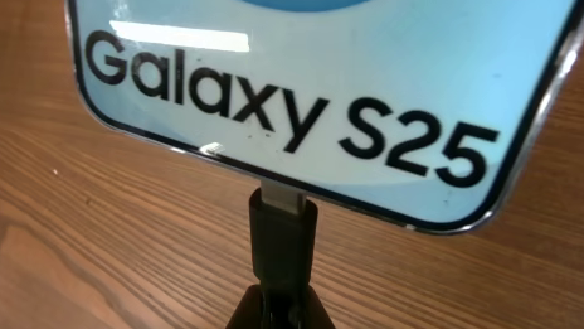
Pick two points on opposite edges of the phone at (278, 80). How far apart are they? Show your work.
Physical size: about 7.2 cm
Endpoints: (77, 80), (561, 80)
Size in pixels = 561 - 77 = 484 px
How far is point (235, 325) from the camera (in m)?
0.071
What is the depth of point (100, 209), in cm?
41.8
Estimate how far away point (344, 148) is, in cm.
5.7
